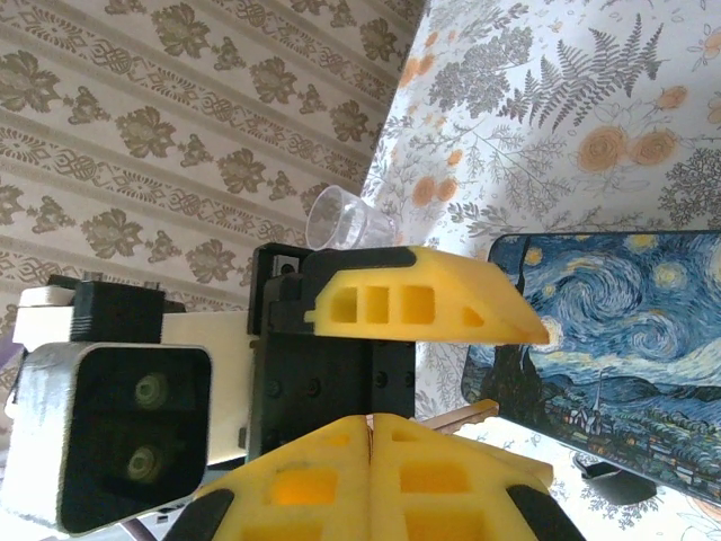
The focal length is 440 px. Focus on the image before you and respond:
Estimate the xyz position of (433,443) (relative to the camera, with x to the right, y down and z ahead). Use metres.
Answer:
(0.012, 0.030, 0.075)

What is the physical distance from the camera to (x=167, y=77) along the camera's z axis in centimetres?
57.8

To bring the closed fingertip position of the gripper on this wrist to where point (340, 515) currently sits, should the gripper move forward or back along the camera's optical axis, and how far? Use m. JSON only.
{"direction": "back", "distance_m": 0.036}

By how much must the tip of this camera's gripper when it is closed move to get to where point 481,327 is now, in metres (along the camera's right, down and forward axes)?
(0.027, -0.022, 0.011)

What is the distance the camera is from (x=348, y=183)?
0.742 meters

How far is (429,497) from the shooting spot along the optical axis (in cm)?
6.1

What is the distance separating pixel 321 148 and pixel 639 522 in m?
0.609

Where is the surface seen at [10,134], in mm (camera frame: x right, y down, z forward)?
(-413, -158, 508)

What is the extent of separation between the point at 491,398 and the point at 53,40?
2.015 ft

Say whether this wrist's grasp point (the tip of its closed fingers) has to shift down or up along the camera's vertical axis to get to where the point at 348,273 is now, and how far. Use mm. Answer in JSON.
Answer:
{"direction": "up", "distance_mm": 35}

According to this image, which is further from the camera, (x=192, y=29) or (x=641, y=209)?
(x=192, y=29)

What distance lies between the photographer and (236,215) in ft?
2.160

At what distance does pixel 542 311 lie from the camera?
28.6 centimetres

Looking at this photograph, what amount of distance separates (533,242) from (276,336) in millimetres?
220

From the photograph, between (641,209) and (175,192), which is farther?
(175,192)

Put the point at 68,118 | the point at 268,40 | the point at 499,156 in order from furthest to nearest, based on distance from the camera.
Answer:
the point at 268,40
the point at 68,118
the point at 499,156

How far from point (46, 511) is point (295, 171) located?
24.91 inches

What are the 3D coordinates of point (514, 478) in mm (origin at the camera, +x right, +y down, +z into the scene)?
(22, 31, 65)

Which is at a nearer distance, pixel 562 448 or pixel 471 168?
pixel 562 448

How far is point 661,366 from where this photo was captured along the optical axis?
22.3cm

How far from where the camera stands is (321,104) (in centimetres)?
69.2

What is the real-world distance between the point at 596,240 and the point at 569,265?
0.022 metres

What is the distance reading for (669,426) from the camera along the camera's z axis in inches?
8.41

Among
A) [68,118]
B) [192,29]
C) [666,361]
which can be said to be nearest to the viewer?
[666,361]

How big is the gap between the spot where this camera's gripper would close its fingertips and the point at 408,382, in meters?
0.086

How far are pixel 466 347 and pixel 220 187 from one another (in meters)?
0.423

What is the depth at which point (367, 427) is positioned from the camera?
8.3 cm
